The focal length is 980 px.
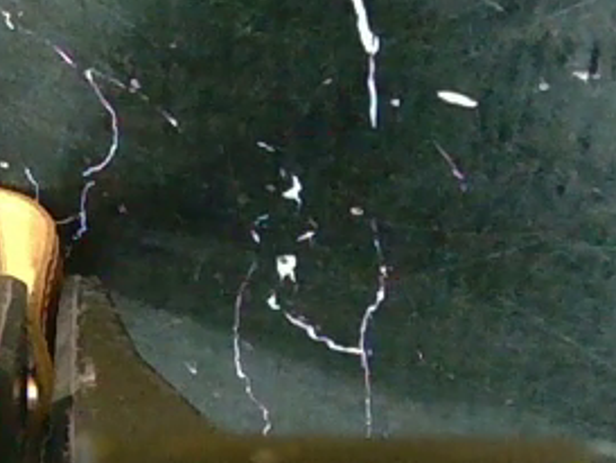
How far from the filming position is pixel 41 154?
143 mm

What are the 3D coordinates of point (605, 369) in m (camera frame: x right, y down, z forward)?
(0.038, 0.018, 0.141)

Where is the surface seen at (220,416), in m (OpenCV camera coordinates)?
(-0.015, 0.031, 0.166)

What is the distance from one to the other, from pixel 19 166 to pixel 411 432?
0.074m

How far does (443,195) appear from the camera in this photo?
0.429ft

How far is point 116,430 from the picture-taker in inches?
3.32

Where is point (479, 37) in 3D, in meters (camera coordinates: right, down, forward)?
(0.019, -0.022, 0.118)

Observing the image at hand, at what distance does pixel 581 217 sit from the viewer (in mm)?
128

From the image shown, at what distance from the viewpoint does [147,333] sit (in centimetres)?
15.9

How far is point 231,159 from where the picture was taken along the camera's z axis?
0.444ft

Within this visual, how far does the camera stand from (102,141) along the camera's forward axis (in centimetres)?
13.9

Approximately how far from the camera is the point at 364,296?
14.4 centimetres

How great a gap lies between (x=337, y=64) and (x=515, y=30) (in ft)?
0.068

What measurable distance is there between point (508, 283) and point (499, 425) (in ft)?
0.085

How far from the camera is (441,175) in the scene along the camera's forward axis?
5.09 inches

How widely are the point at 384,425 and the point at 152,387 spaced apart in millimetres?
67

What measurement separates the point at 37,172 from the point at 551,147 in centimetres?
7.3
